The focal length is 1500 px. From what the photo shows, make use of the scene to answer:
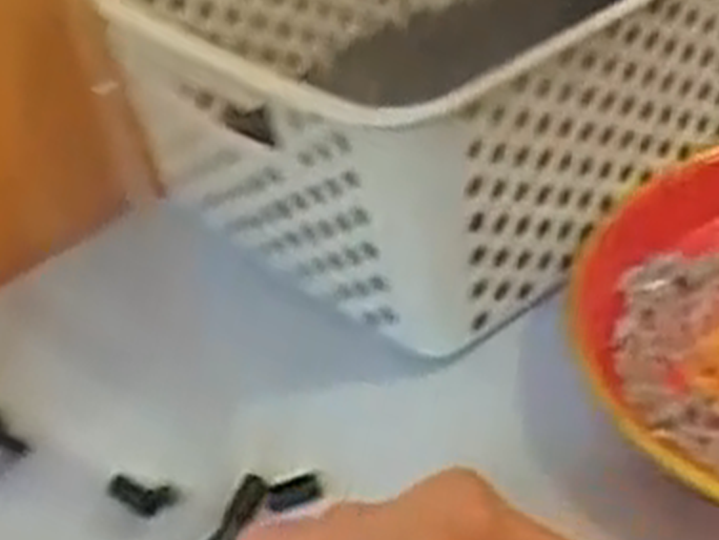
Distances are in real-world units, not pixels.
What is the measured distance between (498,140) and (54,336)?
197 millimetres

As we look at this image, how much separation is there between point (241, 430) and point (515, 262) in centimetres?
11.2

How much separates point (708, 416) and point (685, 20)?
0.148m

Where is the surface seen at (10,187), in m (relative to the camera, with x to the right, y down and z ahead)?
(-0.132, -0.031, 0.585)

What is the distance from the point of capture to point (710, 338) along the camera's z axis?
515 millimetres

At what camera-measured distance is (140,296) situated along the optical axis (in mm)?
605

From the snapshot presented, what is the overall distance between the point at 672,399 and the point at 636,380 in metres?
0.015

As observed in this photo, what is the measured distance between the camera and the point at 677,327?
1.720 ft

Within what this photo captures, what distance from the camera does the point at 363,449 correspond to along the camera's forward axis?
50.0 centimetres

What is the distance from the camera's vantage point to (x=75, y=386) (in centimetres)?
55.7

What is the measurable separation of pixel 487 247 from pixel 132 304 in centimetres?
16.1

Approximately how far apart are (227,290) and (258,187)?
5.2 cm

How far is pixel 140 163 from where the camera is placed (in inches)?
24.42

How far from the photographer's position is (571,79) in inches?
19.98

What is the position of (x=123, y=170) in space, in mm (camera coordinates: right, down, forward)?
(-94, -40, 611)

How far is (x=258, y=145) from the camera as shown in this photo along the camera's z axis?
53.8 cm

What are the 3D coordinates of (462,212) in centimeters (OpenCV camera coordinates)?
(3.4, -1.9, 49.6)

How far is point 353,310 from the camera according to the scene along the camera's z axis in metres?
0.549
